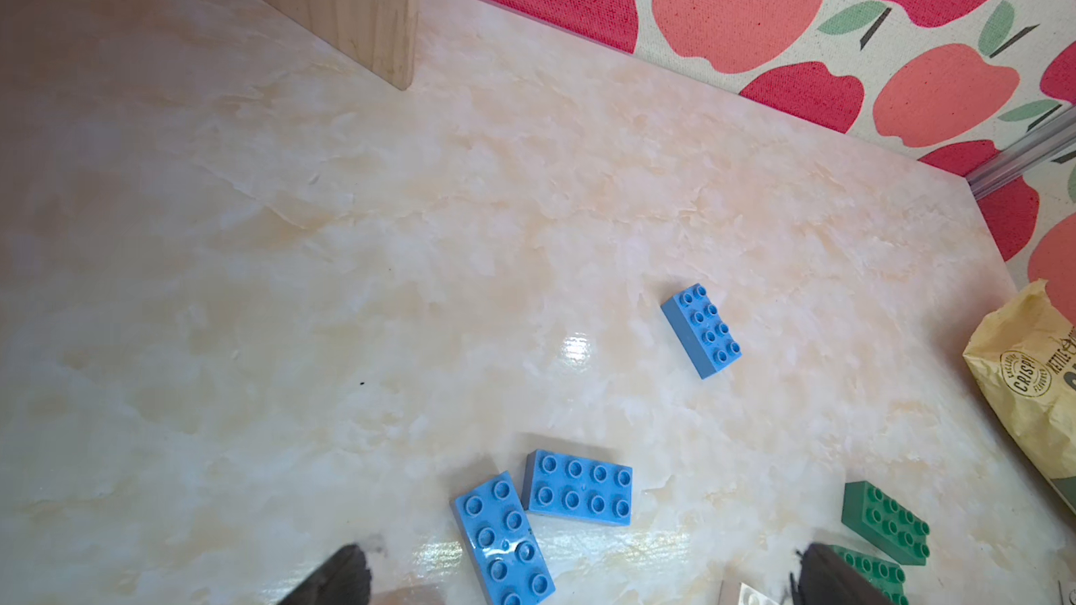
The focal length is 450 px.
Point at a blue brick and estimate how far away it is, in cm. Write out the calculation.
Location: (516, 579)
Edge pixels: (473, 562), (535, 538)
Size in pixels = sqrt((535 - 473)^2 + (562 - 538)^2) = 66 px
Real size ≈ 3.3 cm
Depth = focal length * real size / size in pixels = 450 * 3.3 / 66 = 22.5 cm
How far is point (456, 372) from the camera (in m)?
0.284
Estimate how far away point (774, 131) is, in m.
0.537
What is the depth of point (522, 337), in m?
0.310
